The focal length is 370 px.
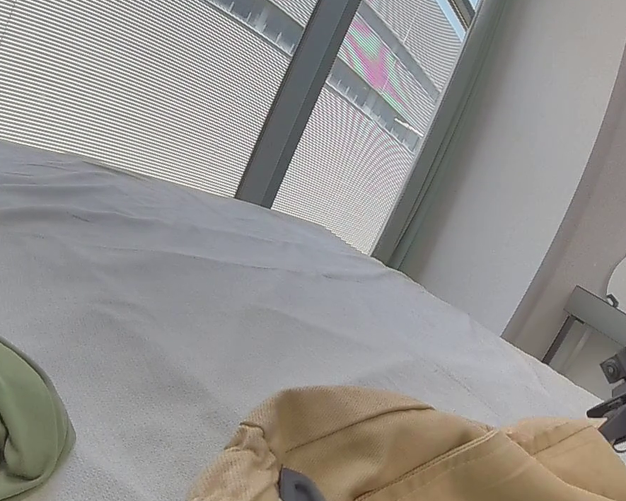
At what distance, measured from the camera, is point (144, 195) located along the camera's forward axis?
0.761m

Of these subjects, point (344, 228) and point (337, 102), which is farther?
point (344, 228)

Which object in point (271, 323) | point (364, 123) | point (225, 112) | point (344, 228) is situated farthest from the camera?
point (344, 228)

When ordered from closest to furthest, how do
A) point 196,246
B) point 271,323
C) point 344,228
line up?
point 271,323
point 196,246
point 344,228

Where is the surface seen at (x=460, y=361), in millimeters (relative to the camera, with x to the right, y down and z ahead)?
(260, 187, 608)

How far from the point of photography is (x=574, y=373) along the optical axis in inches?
83.46

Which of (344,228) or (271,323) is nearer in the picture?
(271,323)

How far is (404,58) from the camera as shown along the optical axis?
1787 mm

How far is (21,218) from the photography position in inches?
13.32

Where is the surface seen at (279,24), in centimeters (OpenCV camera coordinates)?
(-11.0, -90.0, 134.0)

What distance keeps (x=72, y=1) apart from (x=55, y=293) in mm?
1000

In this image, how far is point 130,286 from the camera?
331 mm

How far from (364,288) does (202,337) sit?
568 millimetres

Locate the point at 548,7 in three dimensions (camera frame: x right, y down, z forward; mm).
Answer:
(1505, -1525, 1896)

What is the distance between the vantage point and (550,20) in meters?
1.884

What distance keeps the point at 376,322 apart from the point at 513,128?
191.6 centimetres

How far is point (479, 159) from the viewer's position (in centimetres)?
207.3

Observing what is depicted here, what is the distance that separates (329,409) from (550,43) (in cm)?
263.4

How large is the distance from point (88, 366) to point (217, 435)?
0.097 meters

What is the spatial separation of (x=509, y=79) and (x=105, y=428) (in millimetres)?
2519

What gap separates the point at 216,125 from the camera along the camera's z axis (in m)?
1.328

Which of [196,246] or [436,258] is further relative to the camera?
[436,258]

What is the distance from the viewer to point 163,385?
225 millimetres
